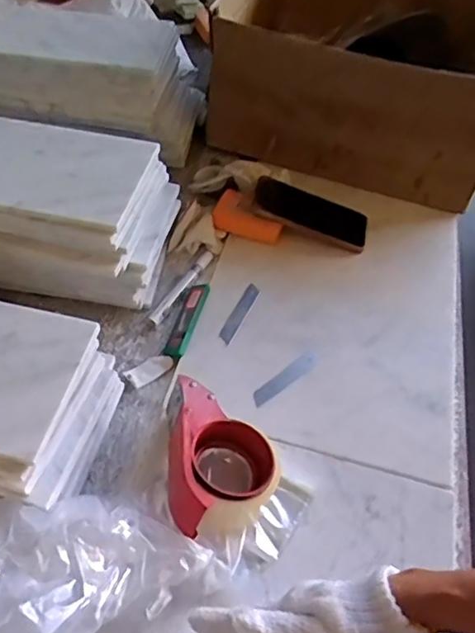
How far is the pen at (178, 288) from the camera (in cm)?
76.5
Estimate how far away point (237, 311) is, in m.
0.738
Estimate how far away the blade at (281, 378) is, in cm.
67.3
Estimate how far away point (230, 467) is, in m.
0.537
